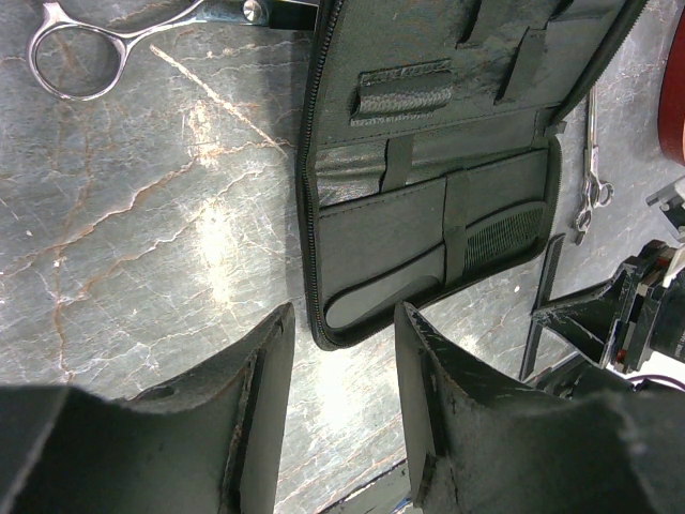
At what distance from the camera does the point at [245, 92] appear?
17.3 cm or so.

The point at [14, 231] — depth?
I'd estimate 14.5 cm.

How far from the camera would you say the point at [61, 16] is?
Maybe 13.0 cm.

Estimate how far the point at [50, 86] lies from the point at [166, 19] in the physical scene.
About 4.5 cm.

Length of the straight line joining the point at [14, 231] and the point at [245, 92]?
9.9 cm or so.

